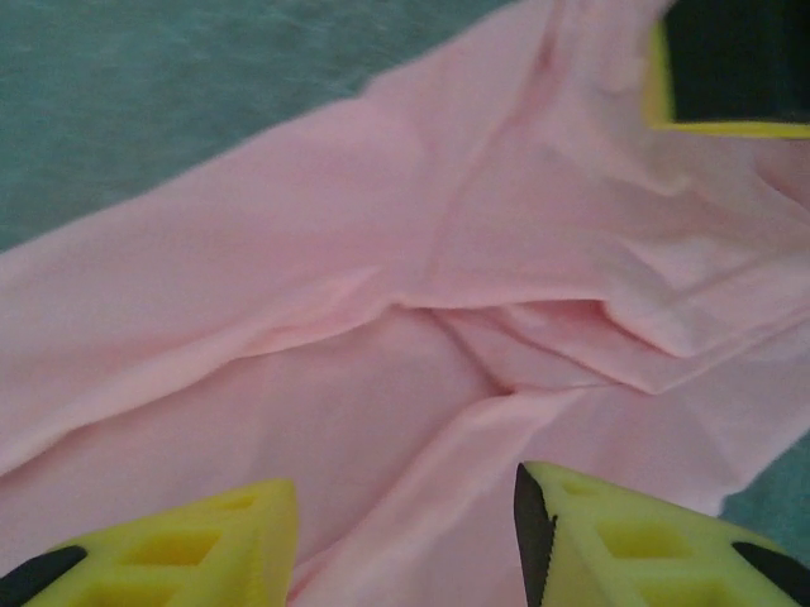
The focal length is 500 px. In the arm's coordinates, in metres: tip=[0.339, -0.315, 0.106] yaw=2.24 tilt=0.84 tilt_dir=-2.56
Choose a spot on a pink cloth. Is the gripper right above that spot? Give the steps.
Pink cloth: pixel (460, 275)
Where the gripper would land: (383, 496)
Gap right in the image ≈ 0.030 m
Gap up in the image ≈ 0.087 m
Image right, in the arm's axes = (cos(yaw), sin(yaw)) = (cos(2.24), sin(2.24)) = (-0.620, 0.784)
Image up, in the arm's axes = (-sin(yaw), cos(yaw)) = (-0.784, -0.620)
Move = gap right × image right + gap up × image up = 0.030 × (-0.620, 0.784) + 0.087 × (-0.784, -0.620) = (-0.087, -0.030) m
Goal = tip + move = (0.339, -0.315) + (-0.087, -0.030) = (0.252, -0.345) m
Length of the move = √((-0.087)² + (-0.030)²) = 0.092 m
Lined up (within 0.02 m)? 0.092 ≥ 0.02, so no
